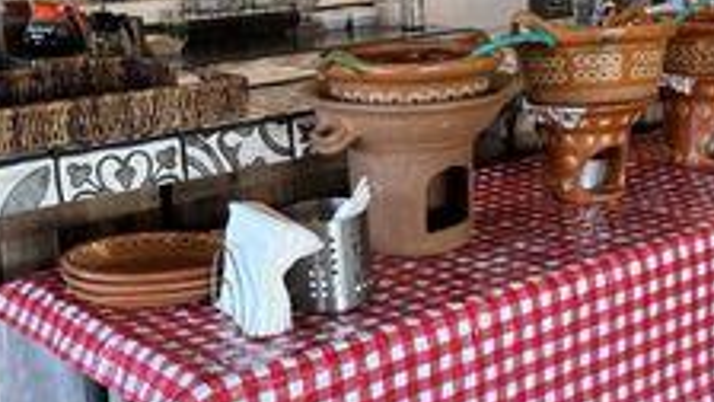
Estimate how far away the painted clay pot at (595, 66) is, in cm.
220.3
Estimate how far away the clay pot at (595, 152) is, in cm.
228.3
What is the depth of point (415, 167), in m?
1.984
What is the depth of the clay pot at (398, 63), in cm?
193.1
